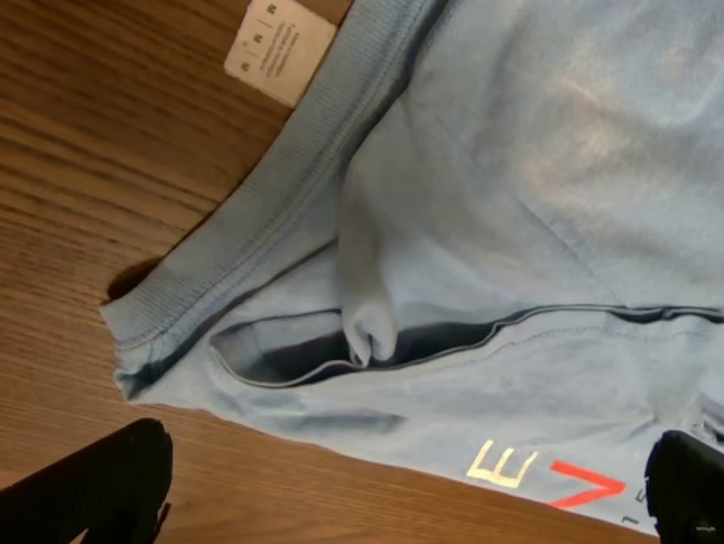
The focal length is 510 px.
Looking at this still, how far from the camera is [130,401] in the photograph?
0.206m

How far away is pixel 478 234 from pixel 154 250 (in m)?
0.111

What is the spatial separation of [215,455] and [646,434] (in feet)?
0.691

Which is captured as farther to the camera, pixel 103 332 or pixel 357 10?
pixel 103 332

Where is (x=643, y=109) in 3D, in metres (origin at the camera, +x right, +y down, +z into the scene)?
(0.093, -0.053, 0.157)

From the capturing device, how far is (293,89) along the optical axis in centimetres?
15.3

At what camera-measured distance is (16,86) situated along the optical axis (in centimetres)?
14.9

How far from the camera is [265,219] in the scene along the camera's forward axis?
17.4 cm

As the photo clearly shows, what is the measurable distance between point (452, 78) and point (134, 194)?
0.349 ft

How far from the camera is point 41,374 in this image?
8.04 inches

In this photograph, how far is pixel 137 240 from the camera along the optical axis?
177mm

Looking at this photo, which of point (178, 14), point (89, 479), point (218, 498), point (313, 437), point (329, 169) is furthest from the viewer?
point (218, 498)

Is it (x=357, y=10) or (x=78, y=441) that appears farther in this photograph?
(x=78, y=441)

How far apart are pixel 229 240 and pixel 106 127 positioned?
49 mm

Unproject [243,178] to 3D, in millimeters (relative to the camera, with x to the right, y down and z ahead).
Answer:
(-38, -30, 168)

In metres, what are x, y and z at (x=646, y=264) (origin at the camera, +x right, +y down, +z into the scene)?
(0.110, -0.003, 0.185)

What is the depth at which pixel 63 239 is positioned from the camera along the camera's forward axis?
0.175 m

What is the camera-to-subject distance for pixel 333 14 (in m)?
0.143

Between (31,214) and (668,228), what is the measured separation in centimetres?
21.8

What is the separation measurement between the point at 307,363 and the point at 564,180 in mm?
118

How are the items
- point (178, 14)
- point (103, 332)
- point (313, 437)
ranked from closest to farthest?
point (178, 14)
point (103, 332)
point (313, 437)

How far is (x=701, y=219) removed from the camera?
6.88 inches
